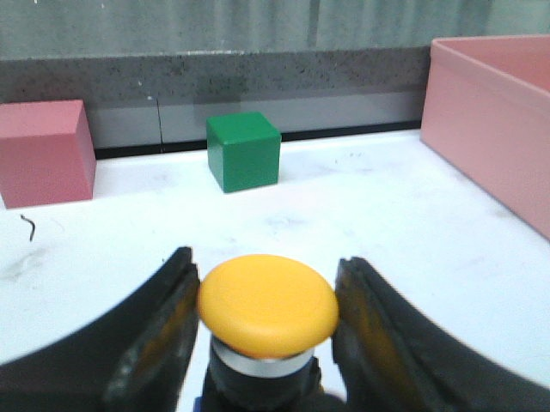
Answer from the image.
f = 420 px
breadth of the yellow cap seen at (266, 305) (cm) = 4
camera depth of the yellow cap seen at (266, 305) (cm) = 10
